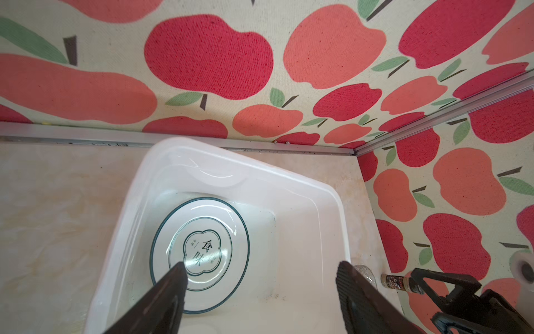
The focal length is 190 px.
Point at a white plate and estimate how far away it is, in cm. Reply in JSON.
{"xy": [201, 237], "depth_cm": 35.7}
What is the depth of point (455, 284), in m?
0.26
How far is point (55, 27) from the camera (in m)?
0.20
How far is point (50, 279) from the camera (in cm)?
25.6
